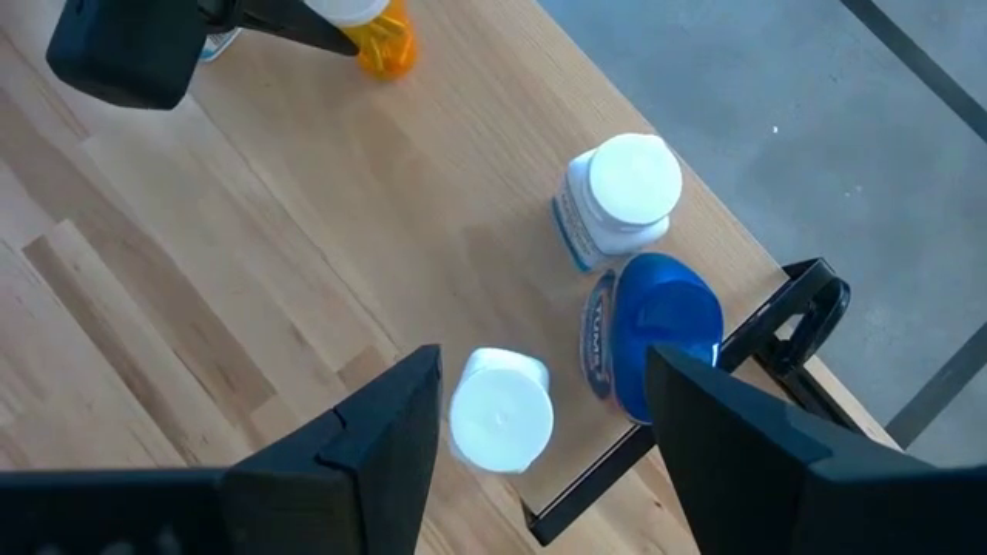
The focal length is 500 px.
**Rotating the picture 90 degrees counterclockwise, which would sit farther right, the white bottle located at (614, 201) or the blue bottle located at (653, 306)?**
The blue bottle

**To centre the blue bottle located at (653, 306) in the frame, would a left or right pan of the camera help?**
Right

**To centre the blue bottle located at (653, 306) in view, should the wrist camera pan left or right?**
Right

